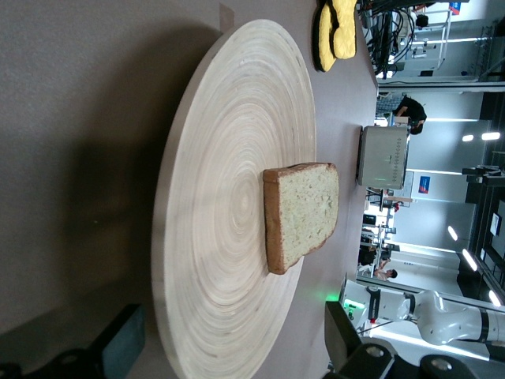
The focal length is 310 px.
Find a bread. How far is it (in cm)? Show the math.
Pixel: (304, 213)
Opposite edges: (300, 163), (302, 255)
Size in the image = sqrt((302 - 300)**2 + (255 - 163)**2) = 92 px
Actual size ~ 10.8 cm
Distance from the camera = focal length * actual size / size in the image = 310 * 10.8 / 92 = 36.4 cm
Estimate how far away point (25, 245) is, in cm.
12.7
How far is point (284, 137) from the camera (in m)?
0.343
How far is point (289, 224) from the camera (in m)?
0.339
